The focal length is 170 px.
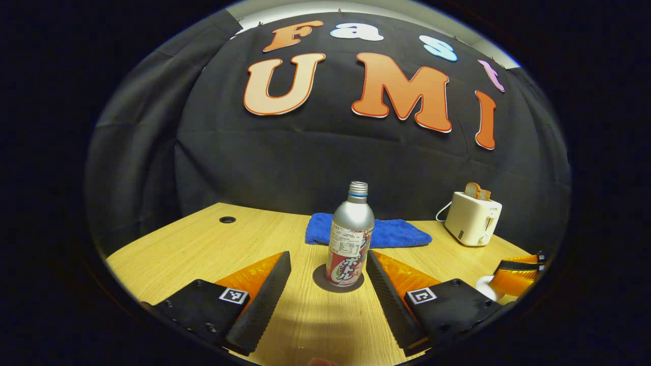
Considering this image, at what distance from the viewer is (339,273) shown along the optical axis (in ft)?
0.602

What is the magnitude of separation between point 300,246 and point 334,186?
224mm

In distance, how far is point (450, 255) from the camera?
26.6 centimetres

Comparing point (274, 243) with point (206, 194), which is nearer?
point (274, 243)

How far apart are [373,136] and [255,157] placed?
0.357 m

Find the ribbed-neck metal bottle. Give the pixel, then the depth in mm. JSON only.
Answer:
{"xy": [351, 236], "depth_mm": 170}

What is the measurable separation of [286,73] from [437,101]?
50.0 cm

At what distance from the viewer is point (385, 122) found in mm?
406

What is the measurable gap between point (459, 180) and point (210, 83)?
105.7cm

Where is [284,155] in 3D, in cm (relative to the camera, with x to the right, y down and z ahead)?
(-11.9, -9.7, 45.5)

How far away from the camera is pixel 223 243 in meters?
0.270

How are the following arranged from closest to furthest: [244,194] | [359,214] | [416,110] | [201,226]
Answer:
[359,214] → [201,226] → [416,110] → [244,194]

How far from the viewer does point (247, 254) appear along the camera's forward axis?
0.255m

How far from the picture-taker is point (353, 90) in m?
0.393

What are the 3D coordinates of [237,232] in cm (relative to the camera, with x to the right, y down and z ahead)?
(-20.6, 12.7, 32.9)

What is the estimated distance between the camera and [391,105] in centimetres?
39.1

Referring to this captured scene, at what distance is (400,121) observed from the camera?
0.400 meters

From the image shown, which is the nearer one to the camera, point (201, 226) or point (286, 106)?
point (201, 226)
